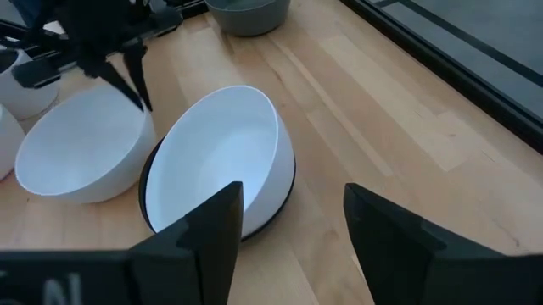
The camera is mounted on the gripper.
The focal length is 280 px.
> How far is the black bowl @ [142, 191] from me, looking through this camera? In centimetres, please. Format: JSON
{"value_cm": 27.5}
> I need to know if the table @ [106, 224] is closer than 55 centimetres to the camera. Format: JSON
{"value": true}
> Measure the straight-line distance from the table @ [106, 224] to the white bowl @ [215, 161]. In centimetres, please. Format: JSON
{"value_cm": 14.9}
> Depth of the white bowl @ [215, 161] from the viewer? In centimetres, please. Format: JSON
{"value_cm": 30.9}
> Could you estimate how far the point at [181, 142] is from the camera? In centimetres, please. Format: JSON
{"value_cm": 30.3}
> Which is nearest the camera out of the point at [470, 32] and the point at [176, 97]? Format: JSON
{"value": "point at [176, 97]"}
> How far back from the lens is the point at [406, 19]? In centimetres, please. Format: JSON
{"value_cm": 191.7}
